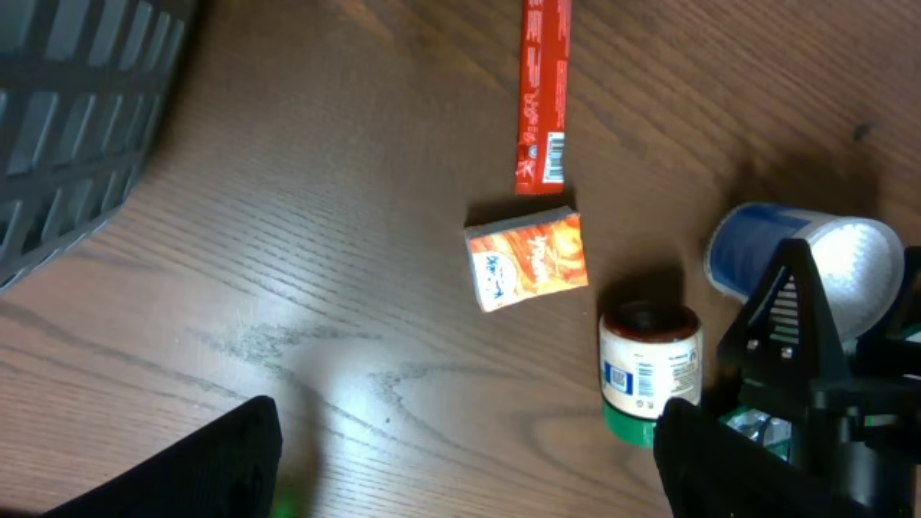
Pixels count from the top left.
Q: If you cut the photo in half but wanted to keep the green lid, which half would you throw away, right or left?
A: Left
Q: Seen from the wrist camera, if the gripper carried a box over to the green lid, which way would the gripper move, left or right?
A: Right
